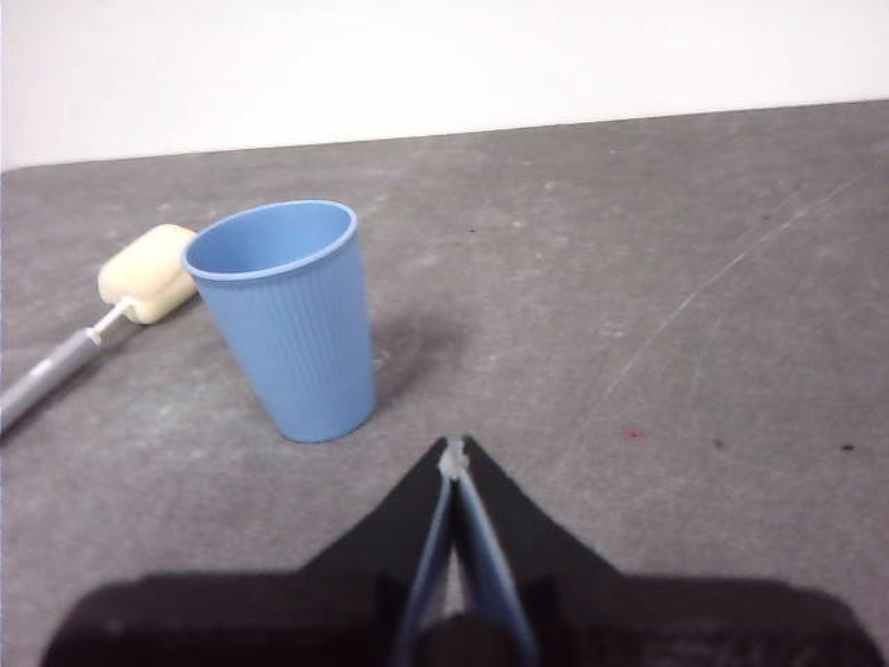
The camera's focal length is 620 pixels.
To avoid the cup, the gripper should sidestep right.
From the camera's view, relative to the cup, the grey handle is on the left.
